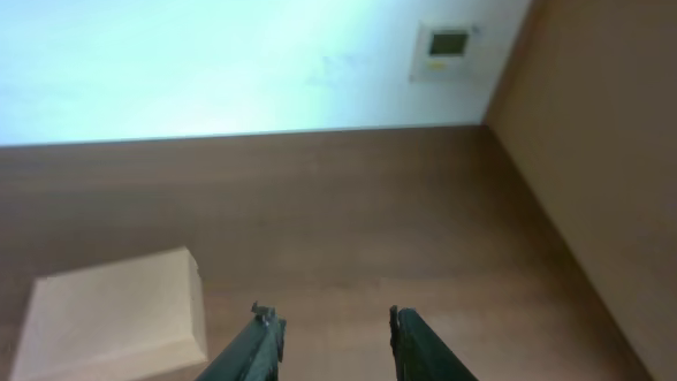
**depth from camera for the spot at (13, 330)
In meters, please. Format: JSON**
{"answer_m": 0.548}

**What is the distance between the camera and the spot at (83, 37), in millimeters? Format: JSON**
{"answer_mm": 679}

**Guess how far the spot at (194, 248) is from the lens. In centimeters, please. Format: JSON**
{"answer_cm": 66.3}

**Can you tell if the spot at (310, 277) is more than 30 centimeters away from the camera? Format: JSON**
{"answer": true}

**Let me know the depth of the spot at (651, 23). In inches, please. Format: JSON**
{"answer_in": 20.8}

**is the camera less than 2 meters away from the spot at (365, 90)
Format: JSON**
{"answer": true}

